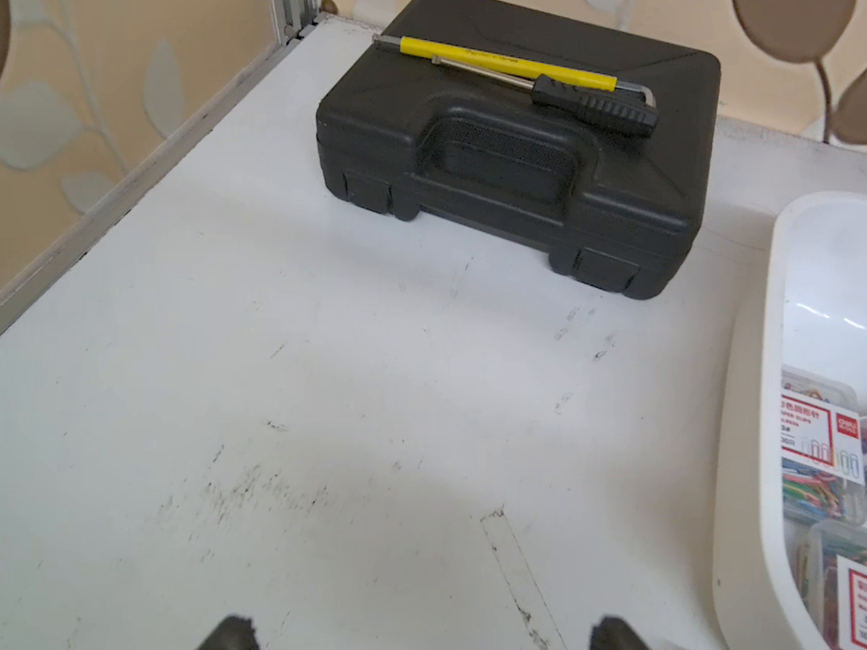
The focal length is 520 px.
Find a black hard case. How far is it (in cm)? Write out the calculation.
Location: (435, 140)
Opposite edges: (331, 90), (705, 184)
Size in pixels = sqrt((705 - 331)^2 + (184 - 90)^2) = 386 px
Real size ≈ 22.4 cm
Distance from the camera = focal length * real size / size in pixels = 520 * 22.4 / 386 = 30.2 cm
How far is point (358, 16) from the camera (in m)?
0.535
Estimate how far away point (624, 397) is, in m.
0.283
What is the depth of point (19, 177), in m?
0.345
